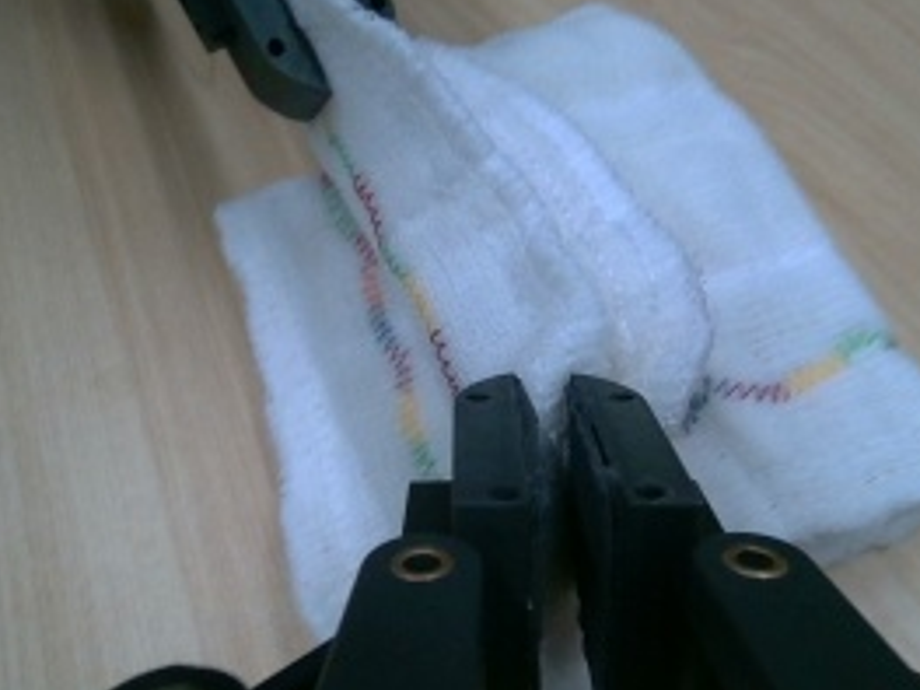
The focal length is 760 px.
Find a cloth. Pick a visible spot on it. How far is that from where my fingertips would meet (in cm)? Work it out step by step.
Where the fingertips would meet: at (541, 429), depth ~ 11.2 cm
Cloth: at (550, 225), depth ~ 10.2 cm
Ahead = object depth - fingertip depth = 10.2 - 11.2 = -1.0 cm
Right of the fingertips ~ 0.0 cm
Down from the fingertips ~ -2.8 cm
Straight-line distance = sqrt(ahead**2 + right**2 + down**2) = sqrt((-1.0)**2 + 0.0**2 + (-2.8)**2) = 3.0 cm
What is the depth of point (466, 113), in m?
0.111
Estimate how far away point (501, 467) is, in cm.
7.8
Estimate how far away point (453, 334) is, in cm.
10.9
